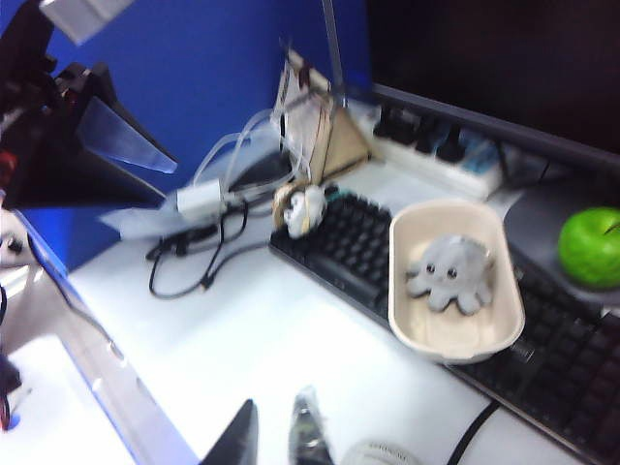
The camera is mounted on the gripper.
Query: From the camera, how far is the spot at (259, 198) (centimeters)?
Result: Approximately 71.2 cm.
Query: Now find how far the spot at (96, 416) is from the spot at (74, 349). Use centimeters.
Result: Somewhere around 12.6 cm.
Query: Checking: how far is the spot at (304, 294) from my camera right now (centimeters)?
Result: Estimated at 55.6 cm.
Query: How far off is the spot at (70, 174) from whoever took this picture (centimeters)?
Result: About 25.5 cm from the camera.
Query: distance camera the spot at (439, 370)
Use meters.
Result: It's 0.452 m away.
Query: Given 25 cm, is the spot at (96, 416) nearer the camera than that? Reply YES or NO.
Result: NO.
